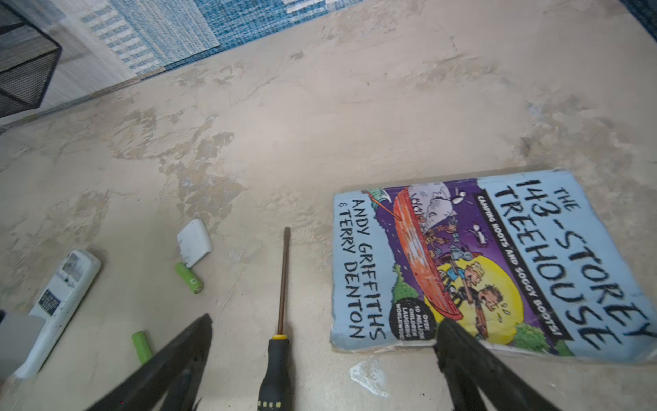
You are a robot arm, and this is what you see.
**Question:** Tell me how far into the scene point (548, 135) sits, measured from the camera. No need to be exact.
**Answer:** ~0.22 m.

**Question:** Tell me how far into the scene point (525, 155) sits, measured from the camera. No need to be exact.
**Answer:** ~0.22 m.

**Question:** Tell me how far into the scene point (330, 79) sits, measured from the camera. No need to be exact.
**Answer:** ~0.32 m.

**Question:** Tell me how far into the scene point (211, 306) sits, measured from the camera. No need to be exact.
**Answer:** ~0.25 m.

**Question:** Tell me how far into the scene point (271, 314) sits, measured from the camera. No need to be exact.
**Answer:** ~0.23 m.

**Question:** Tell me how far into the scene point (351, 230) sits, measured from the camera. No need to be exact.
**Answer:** ~0.21 m.

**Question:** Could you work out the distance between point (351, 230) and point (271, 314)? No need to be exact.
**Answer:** ~0.11 m.

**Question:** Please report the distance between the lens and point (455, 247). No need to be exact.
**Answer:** ~0.18 m.

